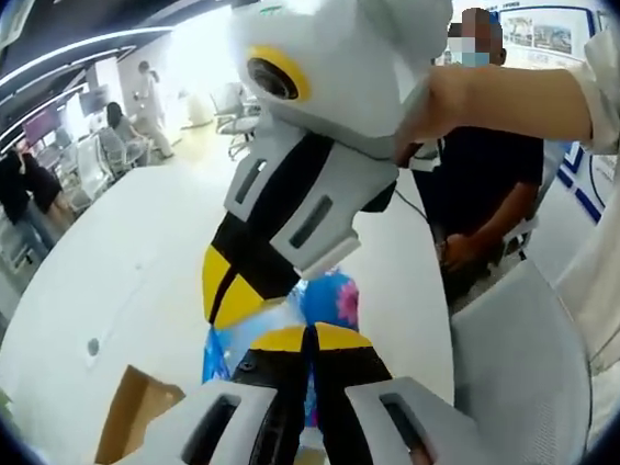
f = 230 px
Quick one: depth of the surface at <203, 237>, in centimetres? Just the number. 46.6
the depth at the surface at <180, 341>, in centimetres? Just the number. 29.2
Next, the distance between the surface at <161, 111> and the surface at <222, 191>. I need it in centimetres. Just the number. 315.4
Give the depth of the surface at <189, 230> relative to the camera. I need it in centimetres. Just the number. 48.4
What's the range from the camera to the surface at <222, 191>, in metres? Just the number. 0.600
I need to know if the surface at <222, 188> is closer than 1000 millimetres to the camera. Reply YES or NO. YES
